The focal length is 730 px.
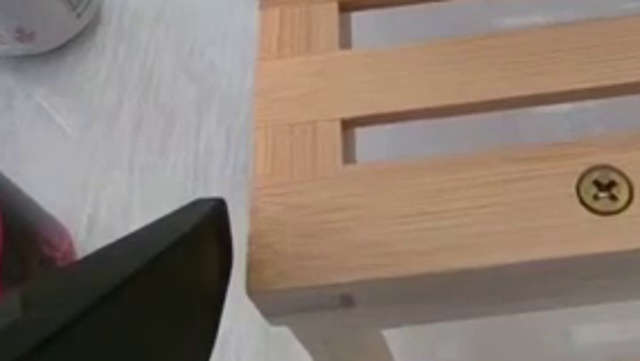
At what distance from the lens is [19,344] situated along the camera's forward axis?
6.9 centimetres

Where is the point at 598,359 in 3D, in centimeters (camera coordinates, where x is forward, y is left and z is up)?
(25.7, -10.0, -6.5)

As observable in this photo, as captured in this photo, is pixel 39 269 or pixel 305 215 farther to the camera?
pixel 39 269

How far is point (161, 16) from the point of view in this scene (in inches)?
15.10

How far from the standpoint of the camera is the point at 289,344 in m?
0.287

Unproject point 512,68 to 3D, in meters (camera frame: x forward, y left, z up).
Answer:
(0.128, -0.035, 0.020)

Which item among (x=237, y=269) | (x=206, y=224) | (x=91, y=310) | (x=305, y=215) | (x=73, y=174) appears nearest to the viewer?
(x=91, y=310)

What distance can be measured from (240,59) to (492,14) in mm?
124

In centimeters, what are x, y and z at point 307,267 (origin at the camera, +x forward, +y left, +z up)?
(12.0, 0.1, -1.4)

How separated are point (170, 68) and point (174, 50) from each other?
0.011 meters

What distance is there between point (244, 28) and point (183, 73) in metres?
0.037

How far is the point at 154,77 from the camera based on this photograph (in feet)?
1.195

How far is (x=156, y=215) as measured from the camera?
327 millimetres

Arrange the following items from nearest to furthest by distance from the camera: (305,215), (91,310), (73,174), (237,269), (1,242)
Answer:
1. (91,310)
2. (305,215)
3. (1,242)
4. (237,269)
5. (73,174)

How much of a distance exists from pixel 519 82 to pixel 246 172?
21.2 cm

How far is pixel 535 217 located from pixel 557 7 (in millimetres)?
250

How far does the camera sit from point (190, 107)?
1.153 feet

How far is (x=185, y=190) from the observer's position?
0.330 m

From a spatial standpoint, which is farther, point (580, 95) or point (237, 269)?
point (237, 269)

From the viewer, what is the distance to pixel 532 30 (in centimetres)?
13.1

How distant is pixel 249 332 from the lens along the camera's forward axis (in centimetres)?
29.3

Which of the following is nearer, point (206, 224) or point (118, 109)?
point (206, 224)
